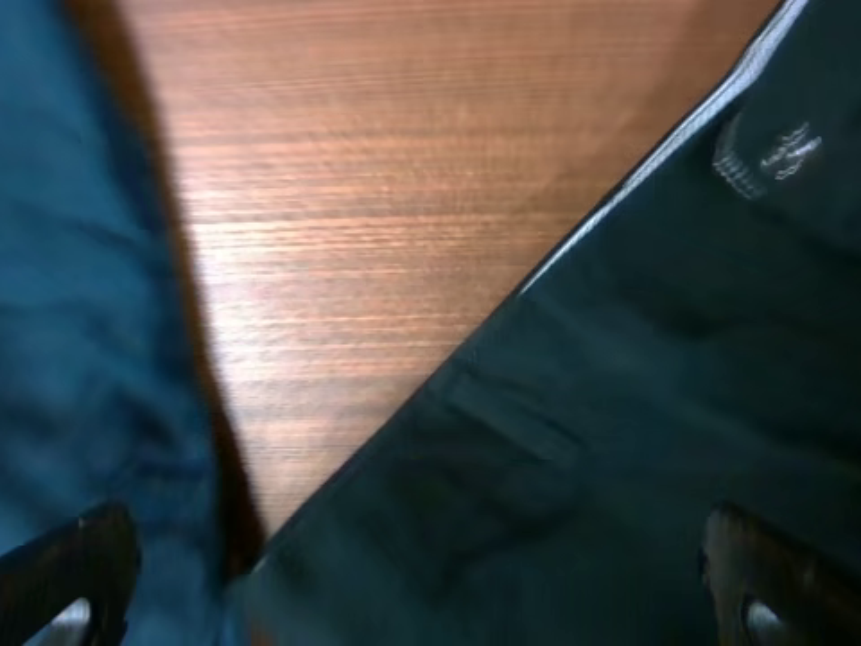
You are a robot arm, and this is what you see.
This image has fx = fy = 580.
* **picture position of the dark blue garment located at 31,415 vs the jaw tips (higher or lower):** Higher
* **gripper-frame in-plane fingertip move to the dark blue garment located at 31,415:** Left 11 cm, down 2 cm
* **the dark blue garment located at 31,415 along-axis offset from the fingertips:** 6 cm
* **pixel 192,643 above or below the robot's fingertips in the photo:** Below
